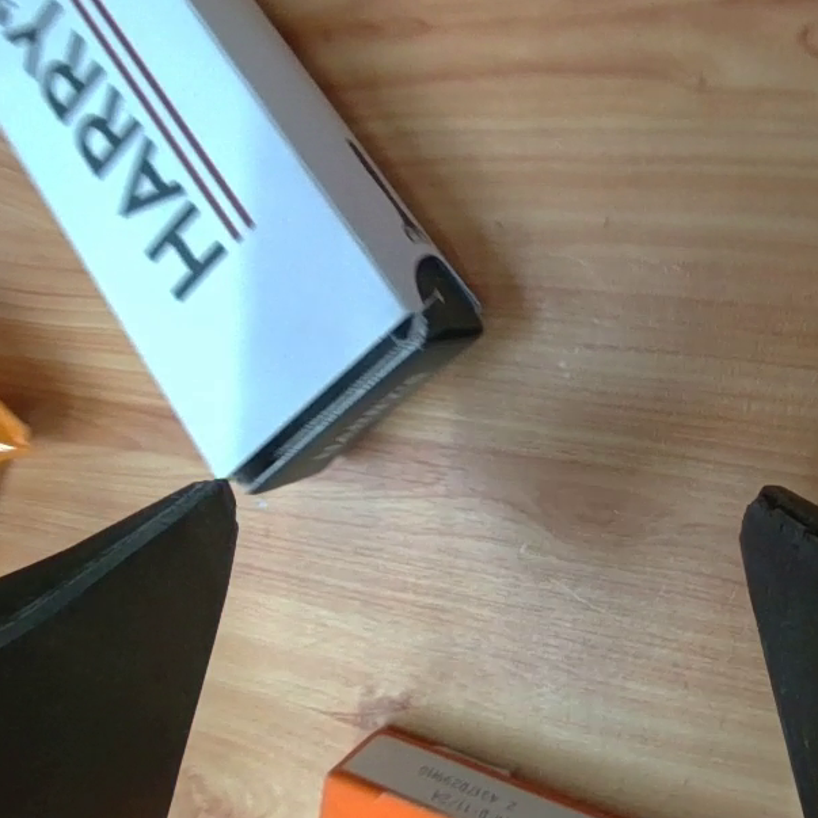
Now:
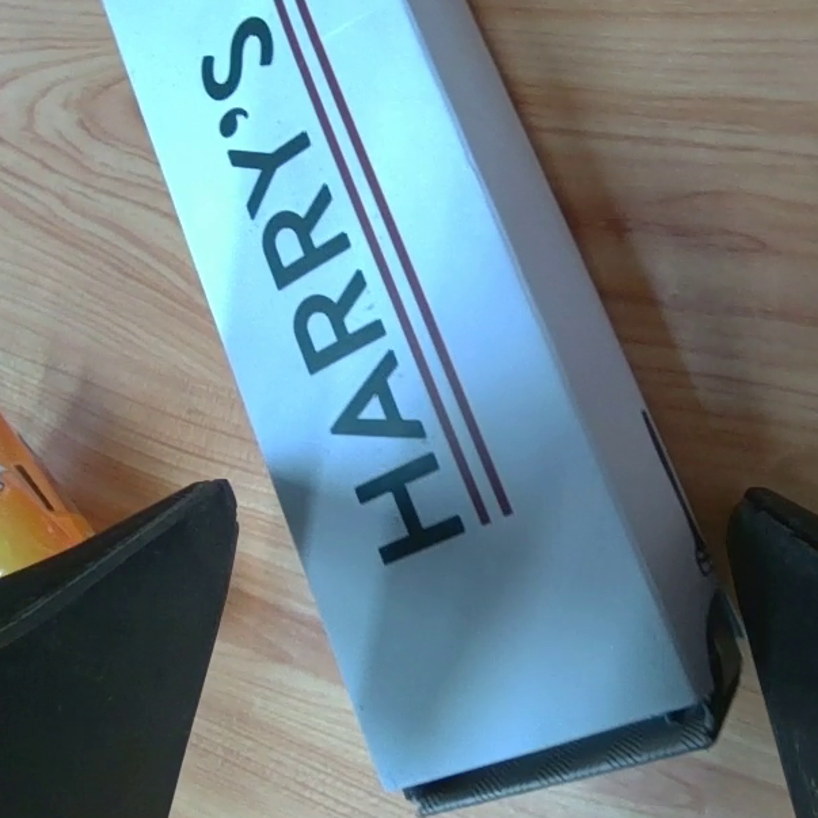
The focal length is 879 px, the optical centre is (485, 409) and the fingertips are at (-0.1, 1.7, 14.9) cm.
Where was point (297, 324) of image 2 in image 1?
[80, 143]
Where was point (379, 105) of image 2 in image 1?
out of view
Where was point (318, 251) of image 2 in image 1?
[82, 83]
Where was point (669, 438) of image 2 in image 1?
[383, 166]
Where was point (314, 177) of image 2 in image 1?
[67, 29]
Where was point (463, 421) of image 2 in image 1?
[205, 168]
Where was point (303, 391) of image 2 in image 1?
[95, 192]
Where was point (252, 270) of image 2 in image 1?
[41, 115]
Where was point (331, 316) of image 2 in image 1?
[101, 128]
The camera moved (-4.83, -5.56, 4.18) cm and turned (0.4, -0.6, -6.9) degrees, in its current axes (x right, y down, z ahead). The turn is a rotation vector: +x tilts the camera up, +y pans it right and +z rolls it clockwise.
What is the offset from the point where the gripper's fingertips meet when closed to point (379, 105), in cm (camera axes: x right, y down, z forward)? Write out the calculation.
Match in image 1: out of view, so can't triangulate
Depth by eye ≈ 13.9 cm
Right of the camera = (x - centre x) · depth / focal length = (379 - 485) · 13.9 / 879 = -1.7 cm
Down from the camera = (y - centre y) · depth / focal length = (105 - 409) · 13.9 / 879 = -4.8 cm
Offset = (right, down, depth) - fingertips = (-1.7, -4.8, 13.9) - (-0.1, 1.7, 14.9) = (-1.6, -6.5, -1.0) cm
Between the fingers? no
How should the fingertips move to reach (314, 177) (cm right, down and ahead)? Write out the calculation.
Match in image 1: (67, 29)
Lens distortion: small
Corrected for the turn = (67, 29) rotated by (-0.4, 0.6, 6.9) degrees = (127, -8)
Disparity in x = 127 - 314 = -187 px
Pixels from centre = 127 - 485 = -358 px
Depth = (focal length · move right - pixels from centre · move ahead) / disparity = (879 · (-4.83) - (-358) · 4.18) / (-187) = (-4245.57 - (-1496.44)) / (-187) = -2749.13 / (-187) = 14.7 cm
Right of the camera = (x - centre x) · depth / focal length = (314 - 485) · 14.7 / 879 = -2.9 cm
Down from the camera = (y - centre y) · depth / focal length = (177 - 409) · 14.7 / 879 = -3.9 cm
Offset = (right, down, depth) - fingertips = (-2.9, -3.9, 14.7) - (-0.1, 1.7, 14.9) = (-2.8, -5.6, -0.2) cm
Between the fingers? no
